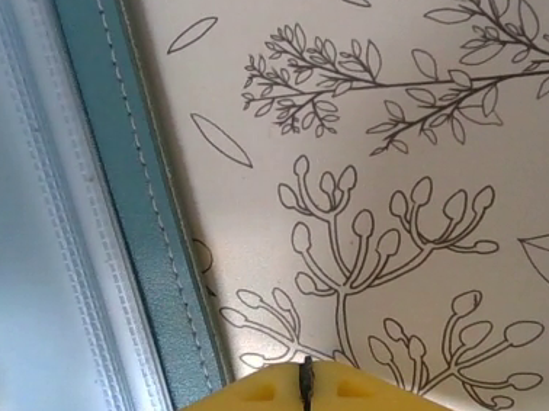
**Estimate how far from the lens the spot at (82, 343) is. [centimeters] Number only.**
11.2

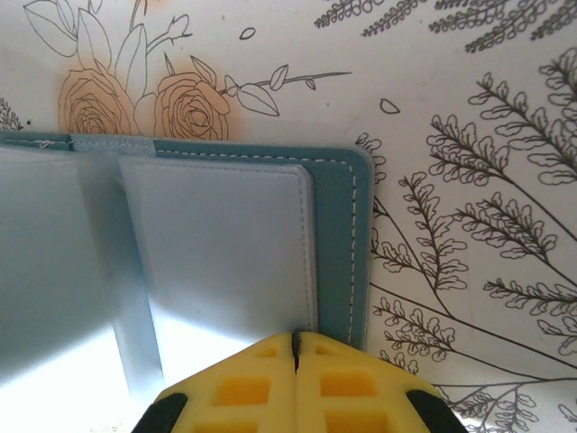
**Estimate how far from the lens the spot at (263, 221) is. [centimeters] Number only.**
8.5

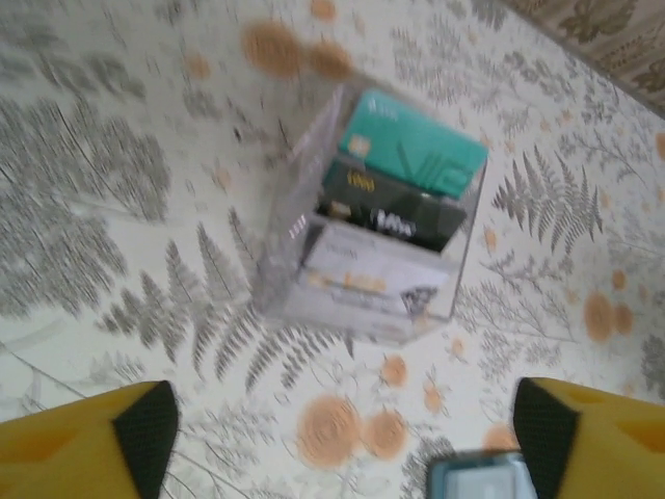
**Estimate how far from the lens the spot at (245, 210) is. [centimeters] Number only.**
23.3

